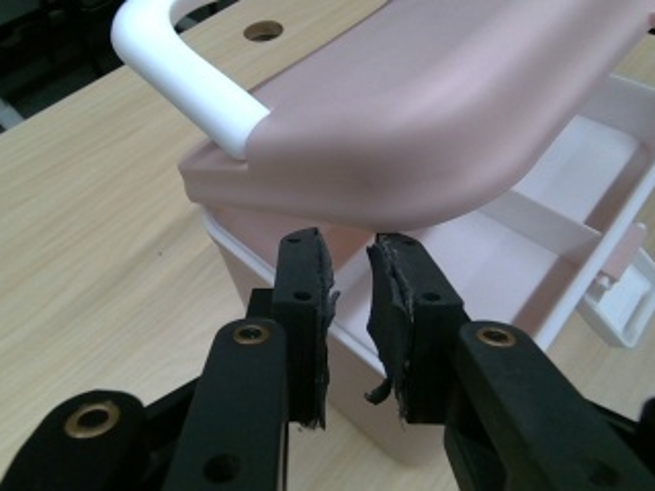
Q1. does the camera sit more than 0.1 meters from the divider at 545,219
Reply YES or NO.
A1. YES.

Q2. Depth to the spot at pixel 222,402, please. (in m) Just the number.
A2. 0.056

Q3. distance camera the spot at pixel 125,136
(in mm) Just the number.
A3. 438

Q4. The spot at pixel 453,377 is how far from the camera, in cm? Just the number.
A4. 7.7

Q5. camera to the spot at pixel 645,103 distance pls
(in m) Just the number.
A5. 0.242

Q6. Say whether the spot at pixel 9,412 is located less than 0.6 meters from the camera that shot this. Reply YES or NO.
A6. YES.

